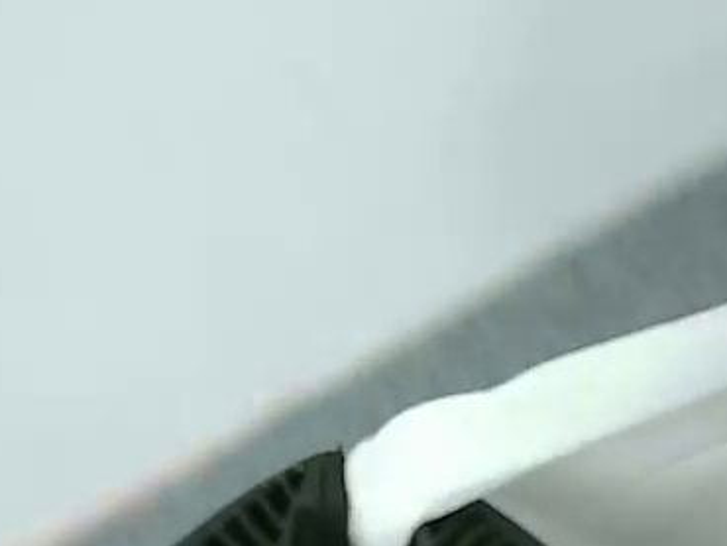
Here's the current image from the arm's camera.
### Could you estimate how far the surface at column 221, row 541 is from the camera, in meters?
0.108

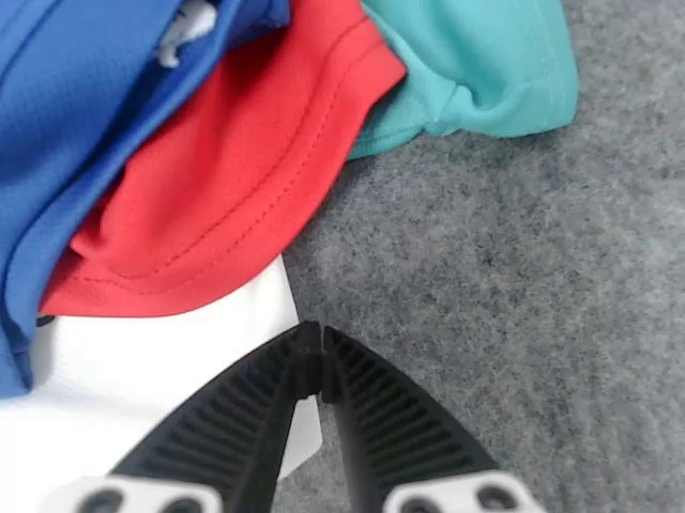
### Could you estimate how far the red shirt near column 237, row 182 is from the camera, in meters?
0.127

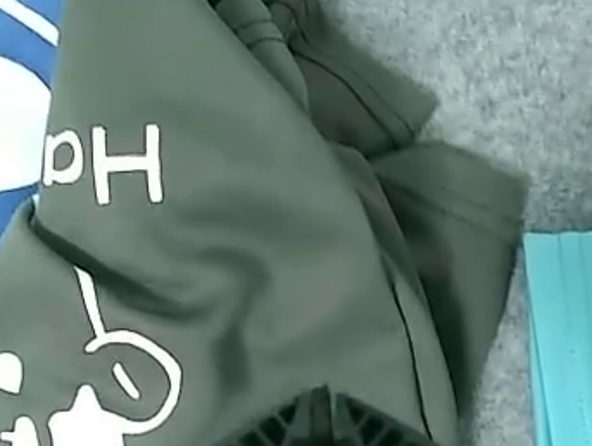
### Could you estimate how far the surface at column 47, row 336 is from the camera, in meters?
0.205

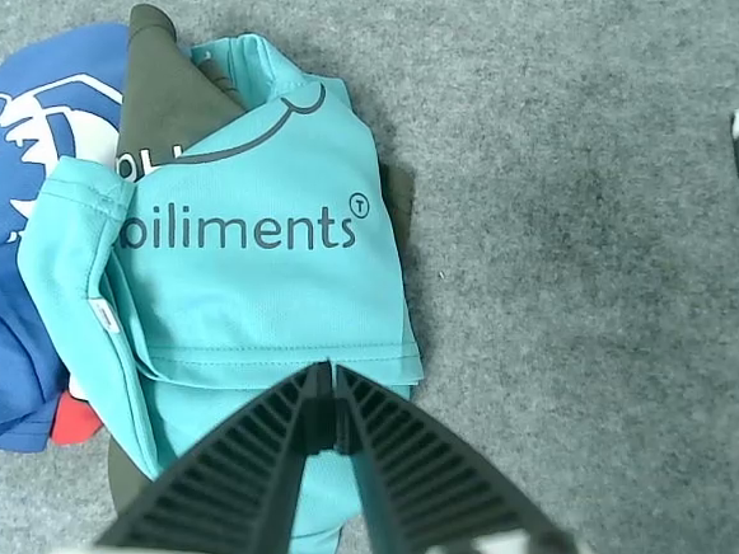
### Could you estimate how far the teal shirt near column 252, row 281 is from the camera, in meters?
0.241

